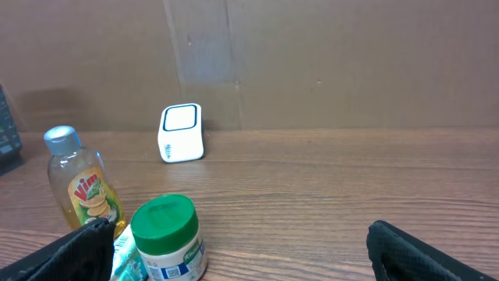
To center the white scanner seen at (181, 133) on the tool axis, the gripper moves 138 millimeters left and 133 millimeters down.
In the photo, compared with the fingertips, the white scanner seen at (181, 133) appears higher.
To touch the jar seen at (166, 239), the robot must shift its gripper 77 millimeters left, 113 millimeters down and 105 millimeters forward.
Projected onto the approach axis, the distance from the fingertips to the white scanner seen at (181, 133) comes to 403 millimeters.
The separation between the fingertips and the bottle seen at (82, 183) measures 288 millimeters.
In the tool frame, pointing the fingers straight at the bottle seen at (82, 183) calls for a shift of 200 millimeters left and 103 millimeters down.
